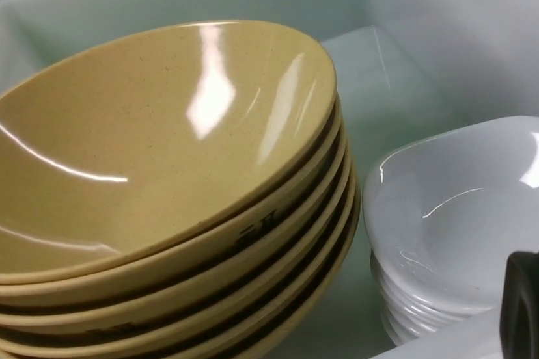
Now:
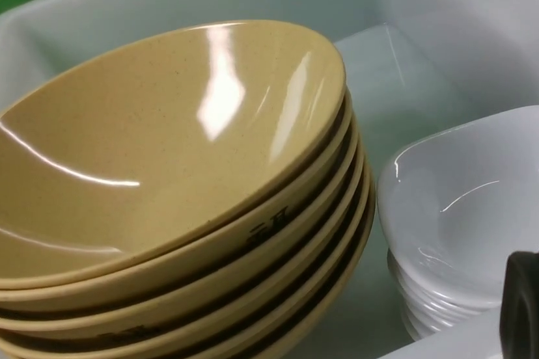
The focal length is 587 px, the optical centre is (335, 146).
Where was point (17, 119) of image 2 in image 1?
[4, 111]
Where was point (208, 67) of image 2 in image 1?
[199, 65]
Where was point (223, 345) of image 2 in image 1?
[208, 343]
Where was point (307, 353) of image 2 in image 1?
[288, 351]
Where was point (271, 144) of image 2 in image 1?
[259, 144]
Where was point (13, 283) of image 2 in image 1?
[3, 278]
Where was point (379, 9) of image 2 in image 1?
[368, 11]
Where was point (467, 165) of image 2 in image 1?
[451, 172]
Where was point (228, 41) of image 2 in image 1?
[220, 40]
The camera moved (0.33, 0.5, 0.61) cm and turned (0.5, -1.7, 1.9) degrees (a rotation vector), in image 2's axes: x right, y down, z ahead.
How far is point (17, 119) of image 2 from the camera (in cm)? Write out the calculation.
In image 1: (4, 111)
Lens distortion: small
With the camera's turn undone = (4, 111) rotated by (-0.5, 1.7, -1.9) degrees = (26, 127)
Parallax in x = 26 - 17 = 9 px, too small to triangulate
Depth by eye ~ 36.5 cm
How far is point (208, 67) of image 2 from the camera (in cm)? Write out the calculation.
In image 1: (199, 65)
Lens distortion: small
With the camera's turn undone = (199, 65) rotated by (-0.5, 1.7, -1.9) degrees = (215, 75)
Parallax in y = 75 - 67 = 8 px, too small to triangulate
Depth by eye ~ 40.3 cm
